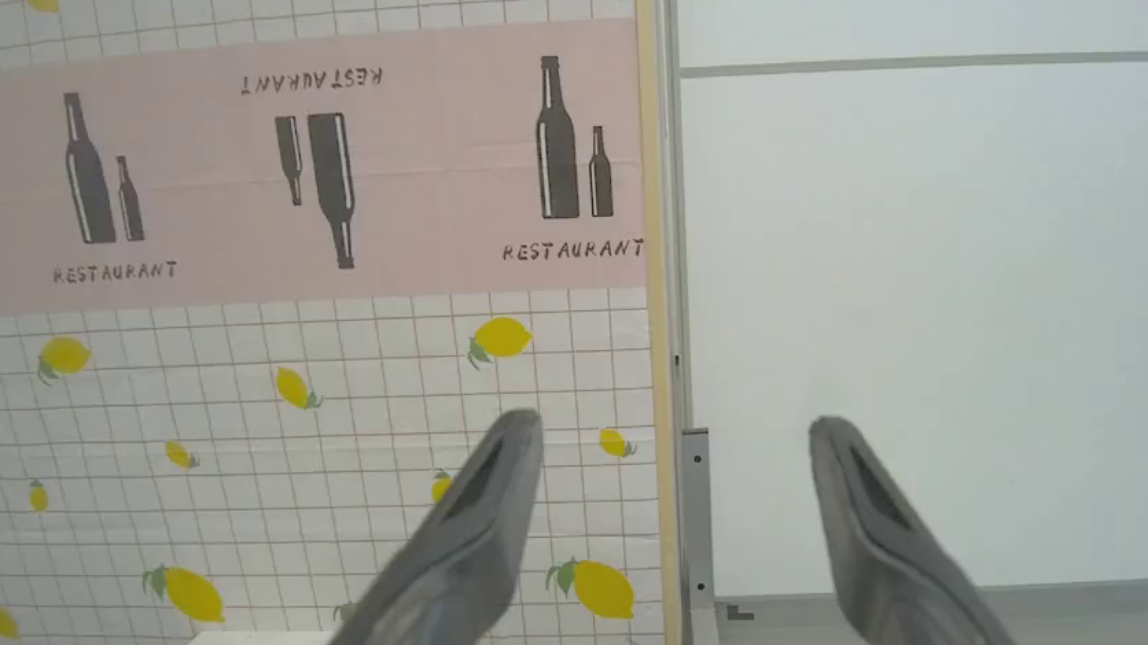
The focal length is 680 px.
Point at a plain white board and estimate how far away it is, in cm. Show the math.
Pixel: (1084, 268)
Edges: (1075, 66), (1095, 580)
Size in pixels = √((1095 − 1075)² + (580 − 66)²) = 514 px
Real size ≈ 68.6 cm
Distance from the camera = focal length × real size / size in pixels = 680 × 68.6 / 514 = 90.8 cm
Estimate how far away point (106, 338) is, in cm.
79.2
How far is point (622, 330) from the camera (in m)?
0.754
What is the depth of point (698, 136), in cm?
84.3
